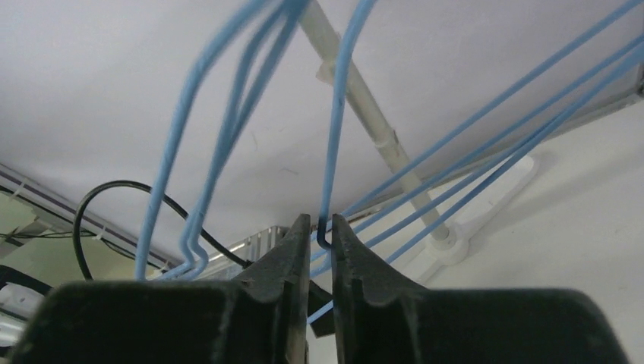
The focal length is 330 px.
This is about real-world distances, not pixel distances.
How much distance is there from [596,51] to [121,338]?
26.24 inches

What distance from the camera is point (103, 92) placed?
0.492m

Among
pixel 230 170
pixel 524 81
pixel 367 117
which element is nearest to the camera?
pixel 367 117

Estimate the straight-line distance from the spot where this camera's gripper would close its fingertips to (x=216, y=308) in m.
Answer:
0.118

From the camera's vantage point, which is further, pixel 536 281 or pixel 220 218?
pixel 220 218

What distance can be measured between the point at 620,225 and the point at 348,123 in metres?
0.390

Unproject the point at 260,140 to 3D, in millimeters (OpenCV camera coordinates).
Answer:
(-113, -73, 574)

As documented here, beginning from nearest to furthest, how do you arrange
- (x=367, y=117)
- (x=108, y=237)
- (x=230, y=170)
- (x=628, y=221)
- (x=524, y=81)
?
1. (x=367, y=117)
2. (x=628, y=221)
3. (x=524, y=81)
4. (x=230, y=170)
5. (x=108, y=237)

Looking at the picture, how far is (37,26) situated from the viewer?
1.387 feet

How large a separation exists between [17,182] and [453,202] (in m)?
0.767

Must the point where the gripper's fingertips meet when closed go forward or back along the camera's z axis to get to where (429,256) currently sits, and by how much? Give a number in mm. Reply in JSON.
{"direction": "forward", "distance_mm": 333}

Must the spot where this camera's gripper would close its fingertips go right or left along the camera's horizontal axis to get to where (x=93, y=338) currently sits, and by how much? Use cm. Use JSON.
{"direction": "left", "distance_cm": 2.0}

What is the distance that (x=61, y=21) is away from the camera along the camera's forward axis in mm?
421

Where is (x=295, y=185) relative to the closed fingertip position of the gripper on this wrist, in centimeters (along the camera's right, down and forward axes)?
(-5.8, -1.0, 50.5)

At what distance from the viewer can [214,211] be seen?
2.288 feet

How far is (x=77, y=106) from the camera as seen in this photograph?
0.506 metres

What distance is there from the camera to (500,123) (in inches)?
22.60

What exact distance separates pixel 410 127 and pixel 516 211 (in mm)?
212

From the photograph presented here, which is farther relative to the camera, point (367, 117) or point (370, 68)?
point (370, 68)

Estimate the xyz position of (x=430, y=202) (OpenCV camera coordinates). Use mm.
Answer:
(129, 24, 399)

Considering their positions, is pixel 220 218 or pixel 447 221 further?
pixel 220 218

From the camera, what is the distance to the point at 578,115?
1.752 feet

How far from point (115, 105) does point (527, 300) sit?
1.981 feet

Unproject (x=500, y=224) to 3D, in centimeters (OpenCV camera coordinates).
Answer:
(25.5, 6.2, 47.4)

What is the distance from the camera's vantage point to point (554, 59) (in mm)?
492

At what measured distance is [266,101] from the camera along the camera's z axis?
0.522 m

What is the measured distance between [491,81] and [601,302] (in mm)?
336
